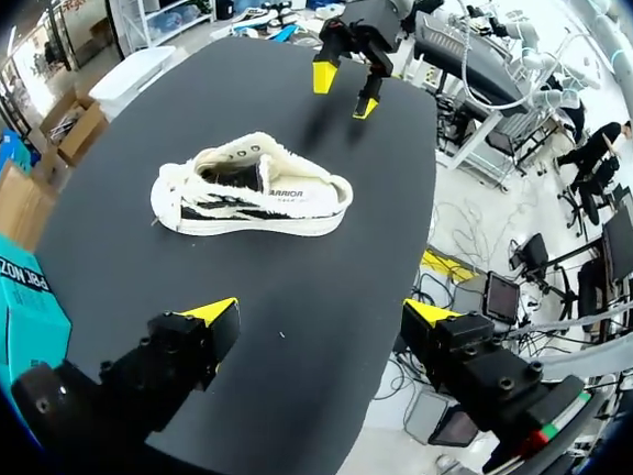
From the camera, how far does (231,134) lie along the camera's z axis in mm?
342

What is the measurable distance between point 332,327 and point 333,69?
1.011ft

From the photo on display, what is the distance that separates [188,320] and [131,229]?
0.997ft

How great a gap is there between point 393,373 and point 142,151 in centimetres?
111.8

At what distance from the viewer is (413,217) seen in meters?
0.330

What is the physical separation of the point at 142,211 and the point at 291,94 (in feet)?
1.140

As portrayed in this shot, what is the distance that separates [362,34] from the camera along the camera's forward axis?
0.212 m

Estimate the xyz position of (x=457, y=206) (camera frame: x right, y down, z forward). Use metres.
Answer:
(0.928, -0.193, 1.317)

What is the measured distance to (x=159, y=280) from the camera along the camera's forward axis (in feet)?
0.827

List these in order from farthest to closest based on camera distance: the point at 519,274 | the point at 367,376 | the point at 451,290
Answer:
1. the point at 519,274
2. the point at 451,290
3. the point at 367,376

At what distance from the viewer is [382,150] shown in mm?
368

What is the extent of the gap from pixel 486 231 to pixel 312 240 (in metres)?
1.535

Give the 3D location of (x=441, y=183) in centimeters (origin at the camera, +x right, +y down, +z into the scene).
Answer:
(83.3, -35.3, 136.1)

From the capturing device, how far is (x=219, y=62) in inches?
16.75

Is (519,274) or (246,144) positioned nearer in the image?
(246,144)

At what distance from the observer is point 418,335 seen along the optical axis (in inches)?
3.62

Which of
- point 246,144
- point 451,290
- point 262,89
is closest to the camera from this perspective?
point 246,144

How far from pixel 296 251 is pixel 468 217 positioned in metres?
1.453

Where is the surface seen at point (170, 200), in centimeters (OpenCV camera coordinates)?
(-17.4, -4.1, 23.6)

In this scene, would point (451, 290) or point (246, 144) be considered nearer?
point (246, 144)

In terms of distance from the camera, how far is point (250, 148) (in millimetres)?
232

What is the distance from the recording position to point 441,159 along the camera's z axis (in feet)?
4.585

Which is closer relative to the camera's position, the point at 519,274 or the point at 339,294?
the point at 339,294
